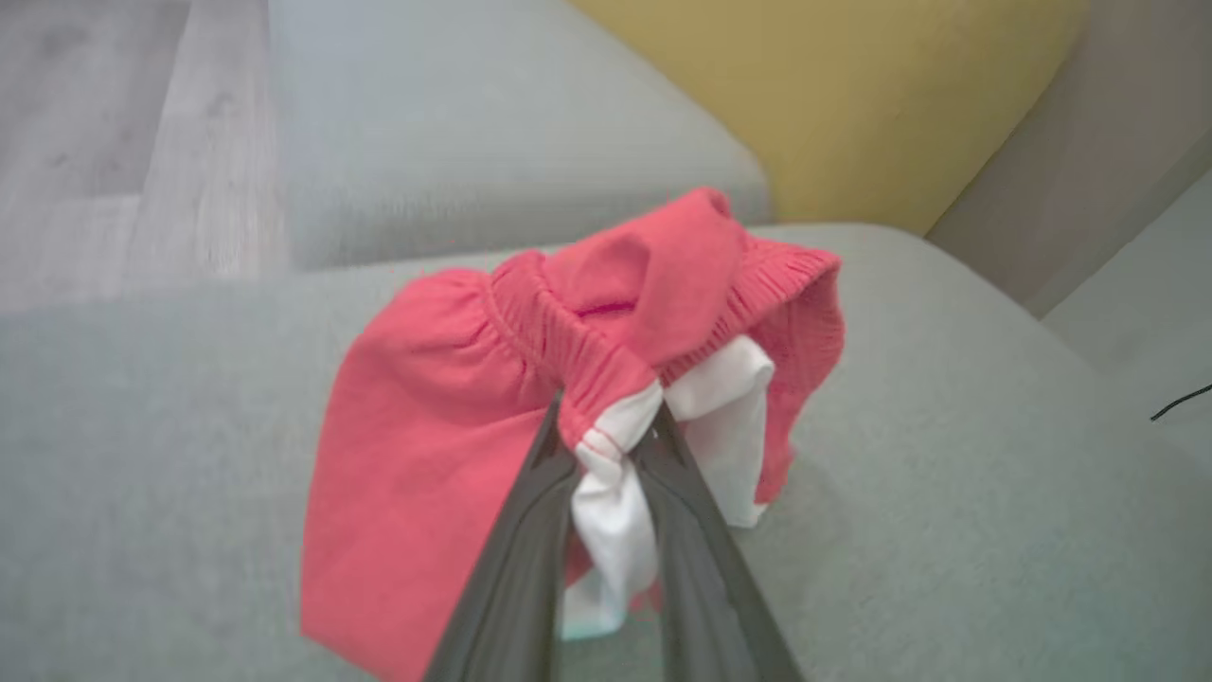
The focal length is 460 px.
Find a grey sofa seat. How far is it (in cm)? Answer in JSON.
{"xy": [486, 131], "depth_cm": 45.9}
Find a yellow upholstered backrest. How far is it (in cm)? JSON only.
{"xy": [873, 93], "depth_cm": 53.2}
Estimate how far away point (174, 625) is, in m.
0.138
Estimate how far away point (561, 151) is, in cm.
47.8
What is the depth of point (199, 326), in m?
0.223
